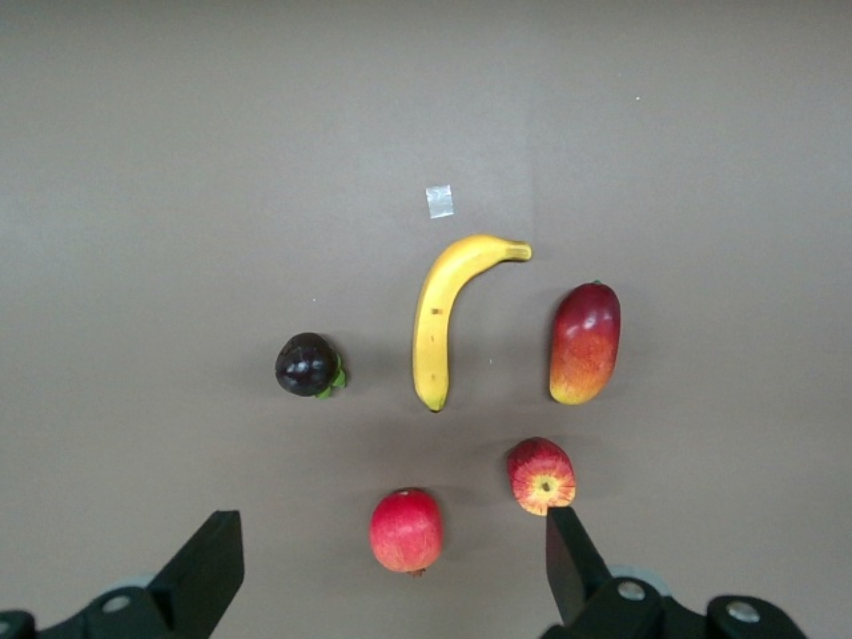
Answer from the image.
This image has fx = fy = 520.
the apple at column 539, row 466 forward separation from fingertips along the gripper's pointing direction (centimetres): 32.4
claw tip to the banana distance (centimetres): 36.0
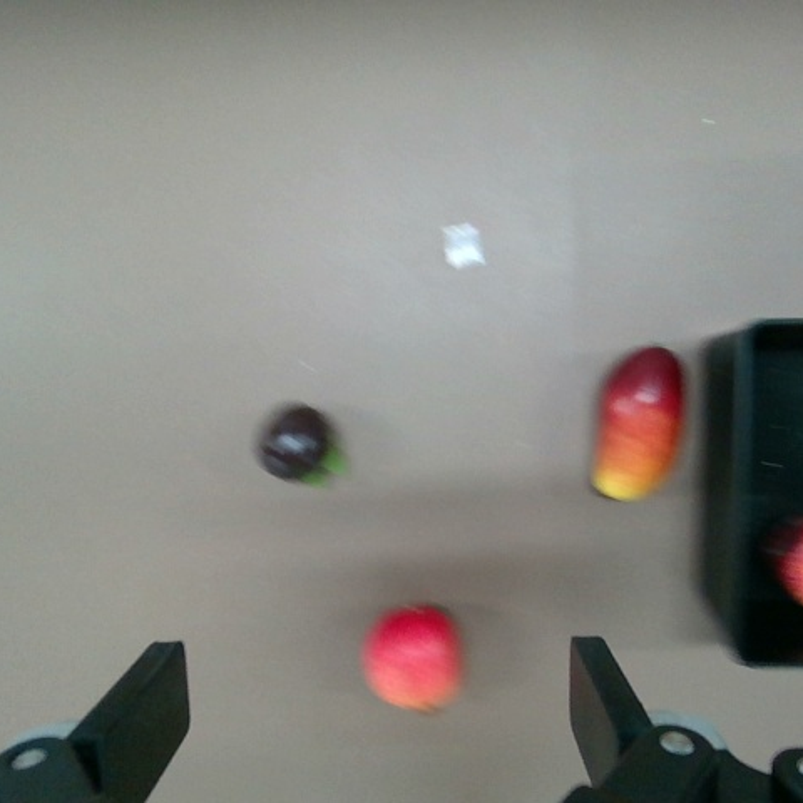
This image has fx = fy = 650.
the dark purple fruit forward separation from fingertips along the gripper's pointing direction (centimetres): 33.1
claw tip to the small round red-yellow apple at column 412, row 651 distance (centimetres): 35.7
